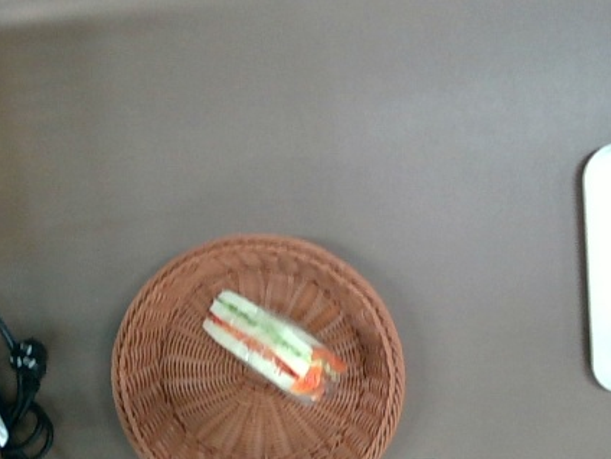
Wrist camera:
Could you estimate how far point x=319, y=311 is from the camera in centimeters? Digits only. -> 58.7
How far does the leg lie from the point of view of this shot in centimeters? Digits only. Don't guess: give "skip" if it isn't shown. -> skip
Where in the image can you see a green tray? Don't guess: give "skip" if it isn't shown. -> skip
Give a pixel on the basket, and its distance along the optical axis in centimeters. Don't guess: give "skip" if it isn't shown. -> x=188, y=433, 59.5 cm
